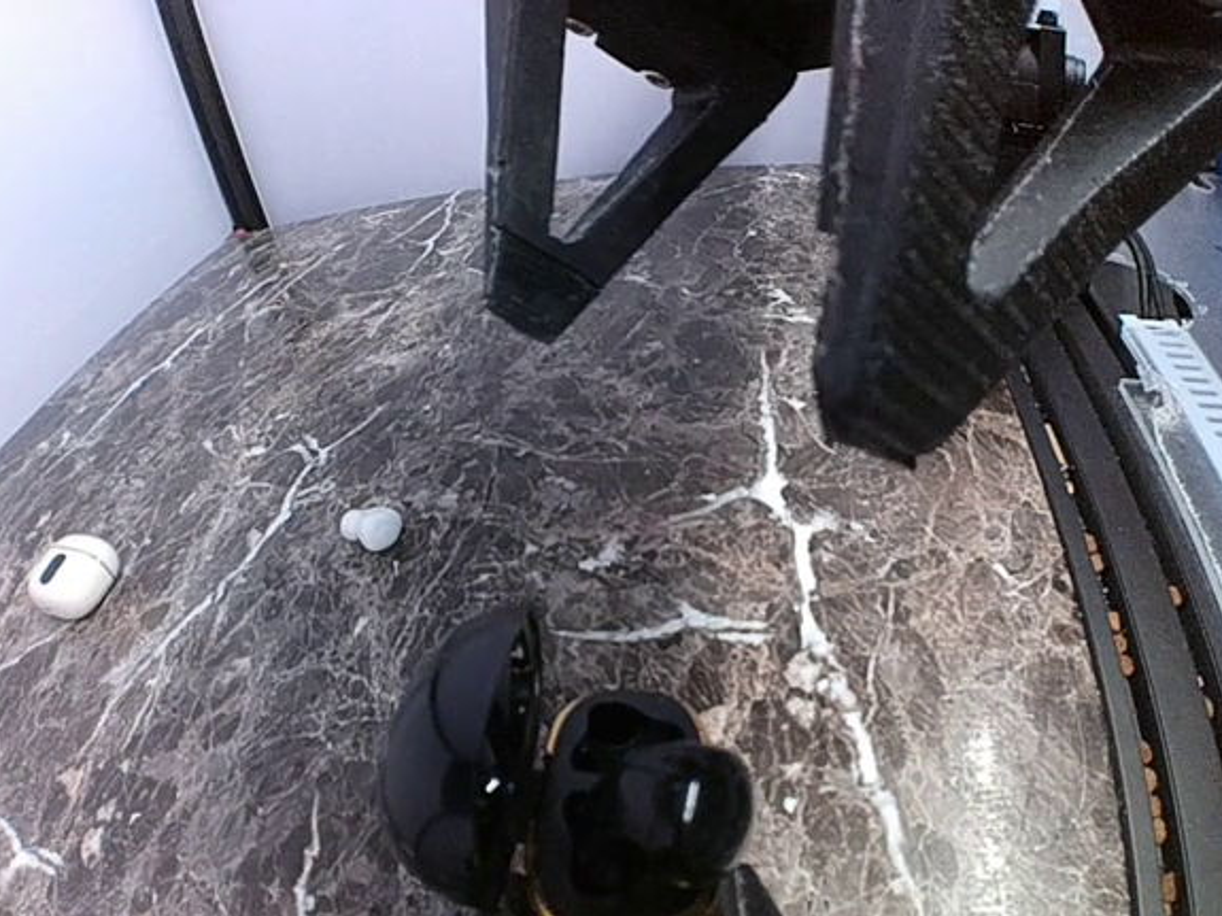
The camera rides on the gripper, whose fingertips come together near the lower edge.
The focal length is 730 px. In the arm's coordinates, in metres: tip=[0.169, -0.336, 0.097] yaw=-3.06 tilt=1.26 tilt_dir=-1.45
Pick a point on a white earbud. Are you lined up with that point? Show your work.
White earbud: at (375, 526)
Going straight down, the gripper lands at: (627, 899)
Gap right in the picture ≈ -0.108 m
Gap up in the picture ≈ 0.175 m
Picture right, in the arm's axes = (cos(yaw), sin(yaw)) = (cos(-3.06), sin(-3.06)) = (-0.997, -0.082)
Picture up, in the arm's axes = (-sin(yaw), cos(yaw)) = (0.082, -0.997)
Move = gap right × picture right + gap up × picture up = -0.108 × (-0.997, -0.082) + 0.175 × (0.082, -0.997) = (0.122, -0.166) m
Goal = tip + move = (0.169, -0.336) + (0.122, -0.166) = (0.291, -0.502) m
Distance to move = √(0.122² + (-0.166)²) = 0.206 m
Lined up (within 0.02 m)? 0.206 ≥ 0.02, so no
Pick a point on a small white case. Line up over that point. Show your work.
Small white case: at (77, 572)
Going straight down, the gripper lands at: (627, 899)
Gap right in the picture ≈ -0.267 m
Gap up in the picture ≈ 0.159 m
Picture right, in the arm's axes = (cos(yaw), sin(yaw)) = (cos(-3.06), sin(-3.06)) = (-0.997, -0.082)
Picture up, in the arm's axes = (-sin(yaw), cos(yaw)) = (0.082, -0.997)
Move = gap right × picture right + gap up × picture up = -0.267 × (-0.997, -0.082) + 0.159 × (0.082, -0.997) = (0.279, -0.137) m
Goal = tip + move = (0.169, -0.336) + (0.279, -0.137) = (0.448, -0.473) m
Distance to move = √(0.279² + (-0.137)²) = 0.311 m
Lined up to begin with (within 0.02 m)? 0.311 ≥ 0.02, so no
